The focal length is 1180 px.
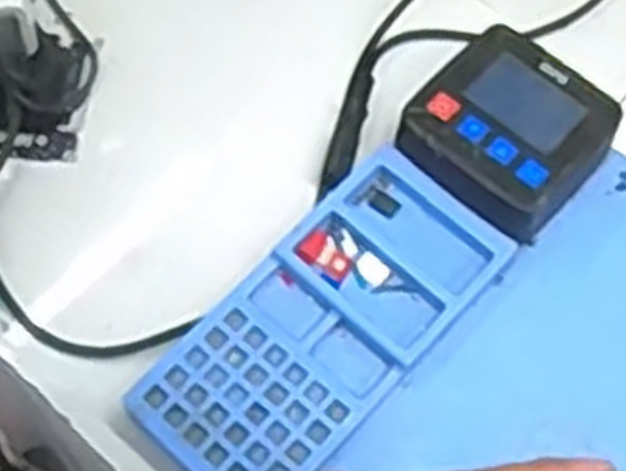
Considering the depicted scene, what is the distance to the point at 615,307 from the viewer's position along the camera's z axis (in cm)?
46.7

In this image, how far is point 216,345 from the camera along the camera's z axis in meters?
0.445

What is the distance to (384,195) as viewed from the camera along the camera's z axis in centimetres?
47.9

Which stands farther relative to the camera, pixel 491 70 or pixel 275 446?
pixel 491 70

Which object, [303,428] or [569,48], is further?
[569,48]

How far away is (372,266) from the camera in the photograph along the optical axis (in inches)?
18.30

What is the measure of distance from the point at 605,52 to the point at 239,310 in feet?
0.679

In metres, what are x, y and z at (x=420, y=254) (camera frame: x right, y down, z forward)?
(0.042, 0.007, 0.468)

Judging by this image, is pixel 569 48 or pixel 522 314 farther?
pixel 569 48

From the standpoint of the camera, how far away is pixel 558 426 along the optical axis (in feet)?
1.471

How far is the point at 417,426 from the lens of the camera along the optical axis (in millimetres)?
441

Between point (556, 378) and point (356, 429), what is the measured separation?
81 mm

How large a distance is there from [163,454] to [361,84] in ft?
0.600

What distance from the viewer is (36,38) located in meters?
0.517

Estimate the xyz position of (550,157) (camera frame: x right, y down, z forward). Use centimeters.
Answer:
(9.3, -3.1, 46.2)

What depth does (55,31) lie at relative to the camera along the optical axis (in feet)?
1.734

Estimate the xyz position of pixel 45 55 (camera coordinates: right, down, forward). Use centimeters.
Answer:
(-11.9, -8.0, 51.6)

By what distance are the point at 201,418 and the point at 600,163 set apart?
197 mm

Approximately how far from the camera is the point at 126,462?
456mm

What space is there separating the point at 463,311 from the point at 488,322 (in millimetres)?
11

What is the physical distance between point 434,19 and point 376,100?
47 mm
